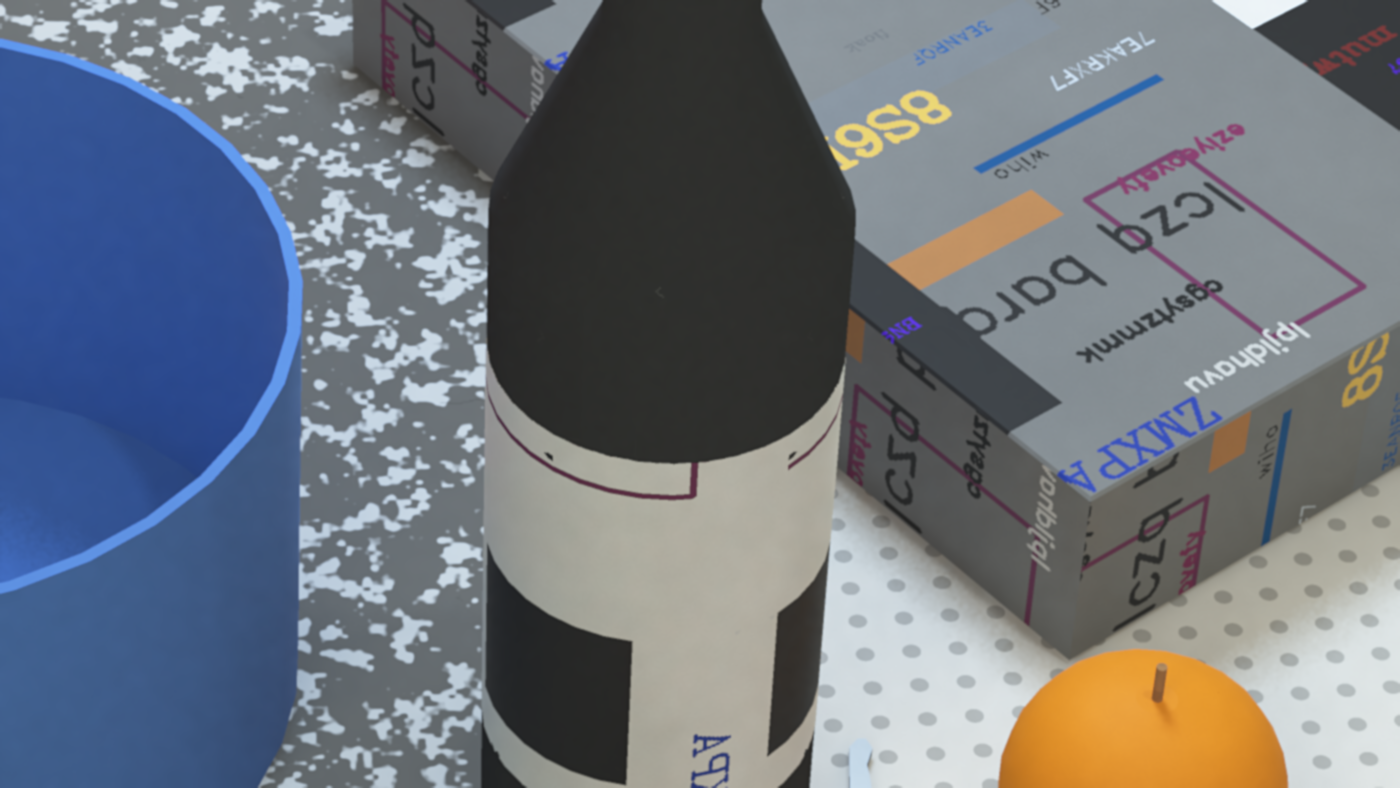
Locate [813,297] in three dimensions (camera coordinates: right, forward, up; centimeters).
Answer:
(2.3, 93.2, 2.0)

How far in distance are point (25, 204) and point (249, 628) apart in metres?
0.147

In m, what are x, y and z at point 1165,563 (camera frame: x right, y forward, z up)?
(0.114, 1.122, -0.041)

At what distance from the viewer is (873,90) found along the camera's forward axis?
119.3 cm

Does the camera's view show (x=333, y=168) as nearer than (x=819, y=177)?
No

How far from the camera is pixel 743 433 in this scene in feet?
3.095

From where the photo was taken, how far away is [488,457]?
3.224 ft

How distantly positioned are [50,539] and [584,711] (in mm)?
191

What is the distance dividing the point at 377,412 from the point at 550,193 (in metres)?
0.261

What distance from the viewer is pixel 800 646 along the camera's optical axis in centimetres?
100.4

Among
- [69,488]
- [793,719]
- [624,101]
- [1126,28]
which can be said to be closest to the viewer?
[624,101]

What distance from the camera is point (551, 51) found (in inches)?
47.25

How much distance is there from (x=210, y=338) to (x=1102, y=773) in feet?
0.813

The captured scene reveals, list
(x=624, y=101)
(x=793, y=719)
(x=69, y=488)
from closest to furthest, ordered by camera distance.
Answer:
(x=624, y=101)
(x=793, y=719)
(x=69, y=488)

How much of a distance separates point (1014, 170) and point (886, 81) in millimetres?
47

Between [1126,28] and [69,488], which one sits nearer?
[69,488]

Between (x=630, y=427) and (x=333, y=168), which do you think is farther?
(x=333, y=168)

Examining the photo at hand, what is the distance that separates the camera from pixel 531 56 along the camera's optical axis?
3.939 ft

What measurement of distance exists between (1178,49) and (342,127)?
230mm

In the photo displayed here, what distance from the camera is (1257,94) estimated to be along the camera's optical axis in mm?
1199

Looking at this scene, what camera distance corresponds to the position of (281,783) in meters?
1.078

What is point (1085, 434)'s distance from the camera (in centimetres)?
109.8

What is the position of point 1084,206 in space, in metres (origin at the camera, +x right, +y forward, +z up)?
(0.097, 1.162, 0.047)
